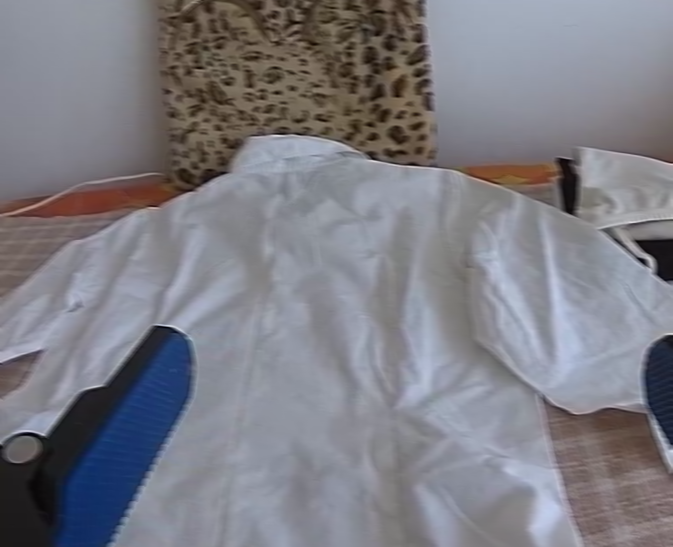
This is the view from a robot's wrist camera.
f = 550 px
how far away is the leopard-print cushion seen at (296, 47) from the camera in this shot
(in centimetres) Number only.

65.6

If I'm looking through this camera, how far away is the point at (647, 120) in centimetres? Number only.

70.9

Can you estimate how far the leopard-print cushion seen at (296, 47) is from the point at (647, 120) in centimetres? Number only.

53.6

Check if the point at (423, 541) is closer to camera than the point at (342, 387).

Yes.

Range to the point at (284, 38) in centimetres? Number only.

65.5

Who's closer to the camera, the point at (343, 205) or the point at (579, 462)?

point at (579, 462)

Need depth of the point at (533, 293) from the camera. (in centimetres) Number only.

42.2

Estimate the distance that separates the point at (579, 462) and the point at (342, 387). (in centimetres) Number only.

17.8

